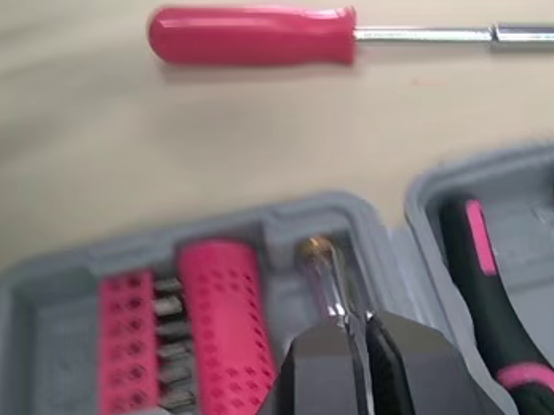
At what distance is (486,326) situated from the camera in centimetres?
15.9

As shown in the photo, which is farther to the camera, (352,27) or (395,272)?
(352,27)

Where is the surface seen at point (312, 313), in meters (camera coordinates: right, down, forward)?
(0.010, 0.032, 0.181)

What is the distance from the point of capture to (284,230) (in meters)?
0.187

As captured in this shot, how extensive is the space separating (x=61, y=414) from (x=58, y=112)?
15.7 centimetres

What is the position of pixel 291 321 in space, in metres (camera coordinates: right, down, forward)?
(0.004, 0.034, 0.180)

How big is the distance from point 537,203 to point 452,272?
1.79 inches

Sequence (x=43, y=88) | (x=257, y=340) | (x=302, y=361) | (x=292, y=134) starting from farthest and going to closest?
(x=43, y=88), (x=292, y=134), (x=257, y=340), (x=302, y=361)

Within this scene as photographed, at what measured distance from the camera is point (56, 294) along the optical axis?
0.636ft

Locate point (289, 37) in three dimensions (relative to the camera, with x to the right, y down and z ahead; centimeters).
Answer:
(0.5, -7.0, 26.9)

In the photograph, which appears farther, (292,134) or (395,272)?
(292,134)

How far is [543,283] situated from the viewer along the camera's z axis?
17.8 cm

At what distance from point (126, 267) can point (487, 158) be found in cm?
11.5

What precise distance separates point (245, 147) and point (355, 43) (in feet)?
0.231

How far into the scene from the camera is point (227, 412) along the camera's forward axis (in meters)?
0.151

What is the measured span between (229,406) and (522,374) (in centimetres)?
7.3

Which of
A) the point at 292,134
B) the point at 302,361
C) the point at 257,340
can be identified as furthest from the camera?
the point at 292,134

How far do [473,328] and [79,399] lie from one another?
113 millimetres

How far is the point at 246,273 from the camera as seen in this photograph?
18.2cm

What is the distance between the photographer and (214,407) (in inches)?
5.97

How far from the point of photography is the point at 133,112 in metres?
0.281

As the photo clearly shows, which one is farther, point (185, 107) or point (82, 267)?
point (185, 107)

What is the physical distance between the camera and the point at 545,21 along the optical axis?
0.937 feet
